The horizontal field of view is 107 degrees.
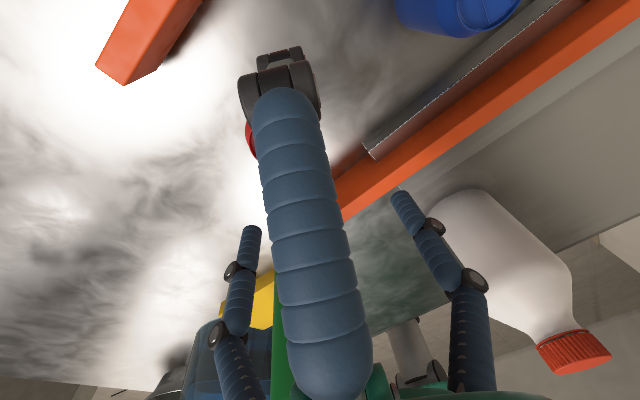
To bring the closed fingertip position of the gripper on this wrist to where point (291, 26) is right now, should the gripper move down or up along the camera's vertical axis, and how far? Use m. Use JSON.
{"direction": "up", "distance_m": 0.142}

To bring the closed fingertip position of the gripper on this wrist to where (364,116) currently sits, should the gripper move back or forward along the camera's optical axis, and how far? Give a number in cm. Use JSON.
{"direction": "forward", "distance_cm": 10.2}

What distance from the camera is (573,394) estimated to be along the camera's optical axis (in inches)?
129.46

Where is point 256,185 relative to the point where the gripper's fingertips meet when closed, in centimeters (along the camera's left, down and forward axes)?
(8.2, -0.4, 14.3)

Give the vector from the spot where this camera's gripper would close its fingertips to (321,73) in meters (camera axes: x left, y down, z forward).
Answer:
(-0.005, -0.113, 0.068)

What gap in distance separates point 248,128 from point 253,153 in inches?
0.73

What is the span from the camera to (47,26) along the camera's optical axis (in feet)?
0.648

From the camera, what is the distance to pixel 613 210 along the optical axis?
0.446 m

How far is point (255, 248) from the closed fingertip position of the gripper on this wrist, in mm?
69

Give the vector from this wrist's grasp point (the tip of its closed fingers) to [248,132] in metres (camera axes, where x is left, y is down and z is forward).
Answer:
(0.050, -0.035, 0.003)

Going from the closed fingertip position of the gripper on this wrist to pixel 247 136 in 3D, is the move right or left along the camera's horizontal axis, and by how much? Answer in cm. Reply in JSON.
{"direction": "left", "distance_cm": 5.2}

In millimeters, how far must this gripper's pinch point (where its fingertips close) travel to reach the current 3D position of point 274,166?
129

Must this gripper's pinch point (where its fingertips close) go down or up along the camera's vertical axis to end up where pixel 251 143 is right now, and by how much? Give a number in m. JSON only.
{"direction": "up", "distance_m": 0.027}

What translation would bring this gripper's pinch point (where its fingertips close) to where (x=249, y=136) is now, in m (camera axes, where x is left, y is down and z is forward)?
(0.048, -0.030, -0.002)

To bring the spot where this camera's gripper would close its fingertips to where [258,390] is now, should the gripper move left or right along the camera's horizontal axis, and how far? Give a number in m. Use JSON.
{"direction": "left", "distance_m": 0.023}

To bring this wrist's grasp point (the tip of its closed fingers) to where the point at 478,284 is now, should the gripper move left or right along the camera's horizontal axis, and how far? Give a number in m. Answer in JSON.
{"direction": "right", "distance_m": 0.086}

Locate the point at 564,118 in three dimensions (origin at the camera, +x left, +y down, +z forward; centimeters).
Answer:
(-31.8, -10.6, 31.0)

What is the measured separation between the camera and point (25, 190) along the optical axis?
0.934ft

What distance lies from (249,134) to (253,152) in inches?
0.60
